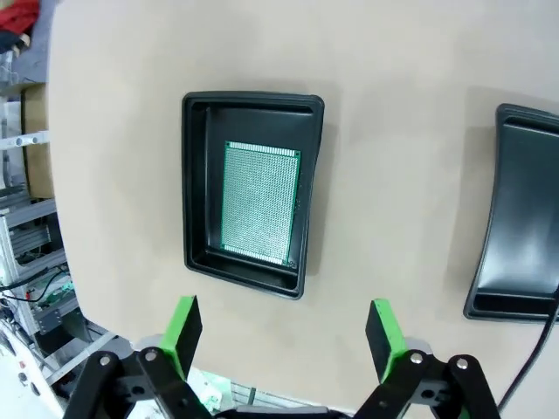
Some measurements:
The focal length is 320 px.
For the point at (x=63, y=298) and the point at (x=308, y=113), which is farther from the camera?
the point at (x=63, y=298)

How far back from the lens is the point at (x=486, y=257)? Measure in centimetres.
24.9 cm

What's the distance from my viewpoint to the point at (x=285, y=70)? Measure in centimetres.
27.1 cm

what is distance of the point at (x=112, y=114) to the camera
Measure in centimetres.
35.6 cm

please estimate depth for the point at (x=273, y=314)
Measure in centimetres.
35.2 cm

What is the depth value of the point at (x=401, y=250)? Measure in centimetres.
28.1 cm

